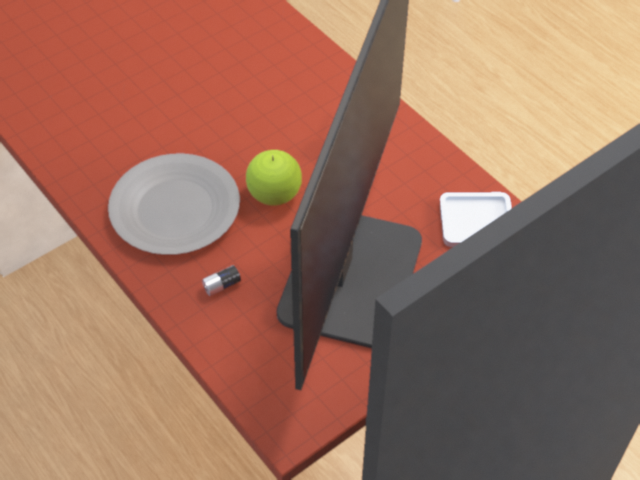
Distance from camera: which is greater, the monitor @ (343, 205) or the tray @ (469, 213)?
The tray is further.
Say the depth of the plate @ (173, 203).
5 ft, roughly.
please estimate depth for the battery @ (221, 280)
Depth: 5 ft.
Okay, how far behind the point at (167, 220) does the point at (153, 389) sit?
I'd say 2 ft.
please estimate depth for the point at (140, 219)
I'd say 5 ft.
Please identify which of the point at (310, 214) and the point at (317, 132) is nearest the camera.
That's the point at (310, 214).
ok so the point at (371, 265) and the point at (486, 158), which one is further away from the camera in this shot
The point at (486, 158) is farther.
